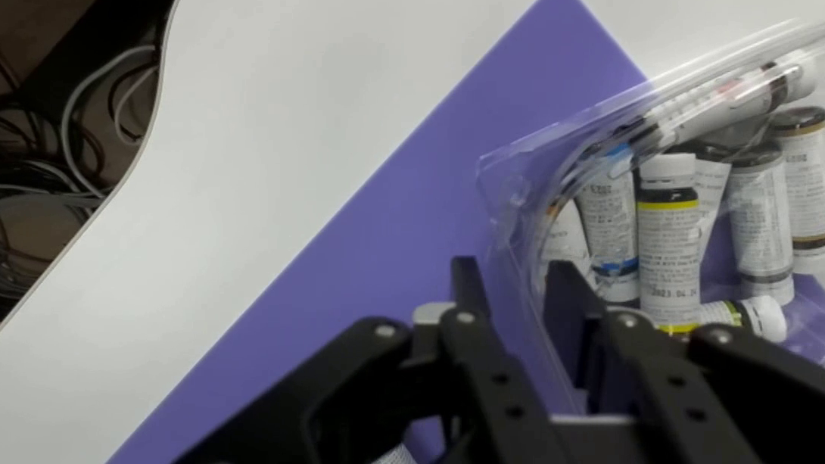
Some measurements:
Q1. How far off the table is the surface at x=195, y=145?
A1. Roughly 0 millimetres.

